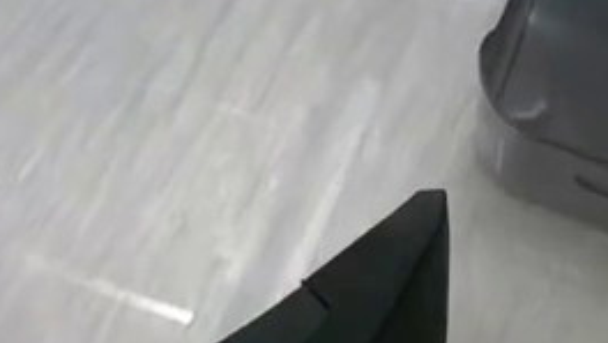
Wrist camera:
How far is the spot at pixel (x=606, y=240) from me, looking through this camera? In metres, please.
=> ~0.263 metres
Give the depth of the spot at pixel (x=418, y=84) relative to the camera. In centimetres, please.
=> ~28.8 centimetres
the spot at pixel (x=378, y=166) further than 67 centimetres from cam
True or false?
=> False
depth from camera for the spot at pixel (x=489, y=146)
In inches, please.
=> ~10.8 inches
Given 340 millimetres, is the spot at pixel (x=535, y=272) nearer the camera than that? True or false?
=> True
